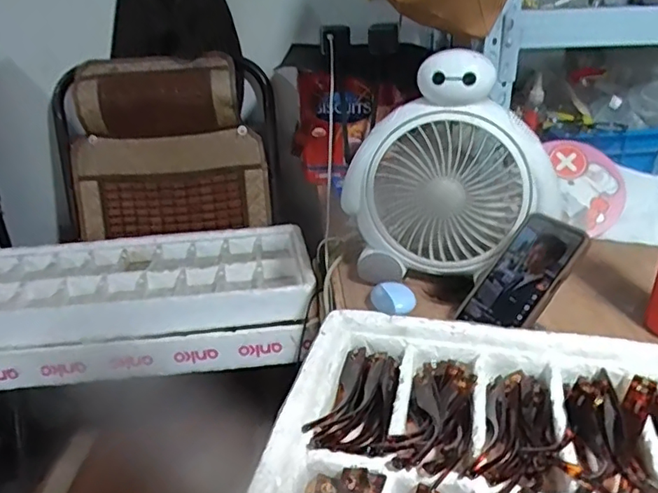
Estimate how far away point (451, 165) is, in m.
0.632
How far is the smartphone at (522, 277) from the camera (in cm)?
59.2
